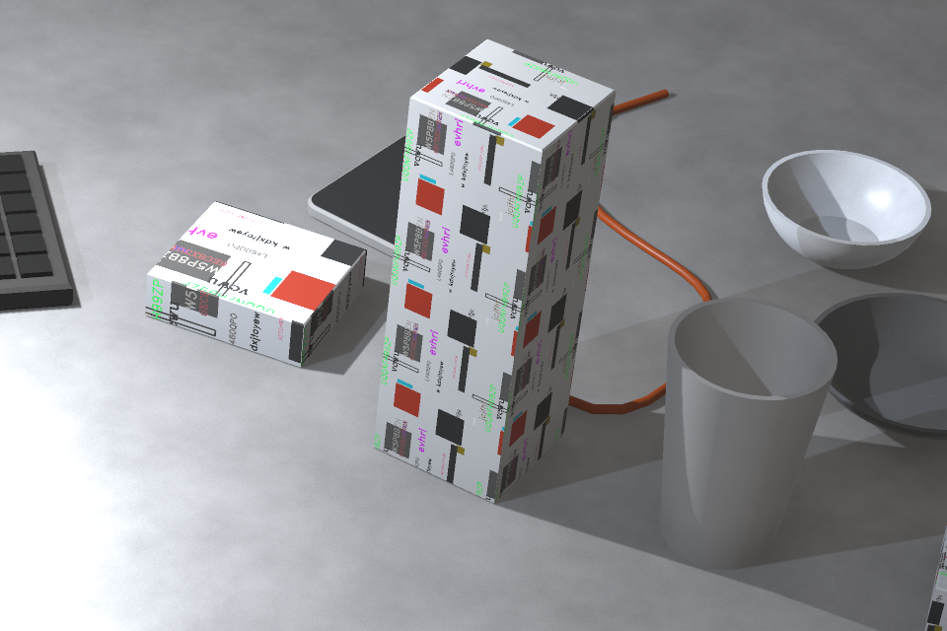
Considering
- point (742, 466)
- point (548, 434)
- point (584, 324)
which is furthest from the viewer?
point (584, 324)

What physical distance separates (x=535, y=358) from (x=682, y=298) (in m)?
0.206

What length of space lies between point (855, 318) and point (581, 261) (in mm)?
217

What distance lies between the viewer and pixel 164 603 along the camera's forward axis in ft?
4.477

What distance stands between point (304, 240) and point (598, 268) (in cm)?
16.7

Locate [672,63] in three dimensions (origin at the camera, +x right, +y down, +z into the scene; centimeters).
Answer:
(12.1, -15.3, 180.5)

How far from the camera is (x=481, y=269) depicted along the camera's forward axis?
138.0 cm

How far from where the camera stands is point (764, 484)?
1.389 m

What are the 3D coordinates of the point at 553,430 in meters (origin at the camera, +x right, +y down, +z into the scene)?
(0.040, 0.057, 1.480)

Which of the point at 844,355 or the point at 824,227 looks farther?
the point at 824,227

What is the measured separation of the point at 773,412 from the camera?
135.6cm

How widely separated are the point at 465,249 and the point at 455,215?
18 millimetres

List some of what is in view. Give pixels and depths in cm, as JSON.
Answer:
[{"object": "bowl", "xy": [844, 207], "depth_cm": 168.0}]

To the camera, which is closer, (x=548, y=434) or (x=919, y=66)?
(x=548, y=434)

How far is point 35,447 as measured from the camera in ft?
4.746

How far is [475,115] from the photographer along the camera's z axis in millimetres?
1346

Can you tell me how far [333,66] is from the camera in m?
1.762

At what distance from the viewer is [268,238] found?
5.126 ft
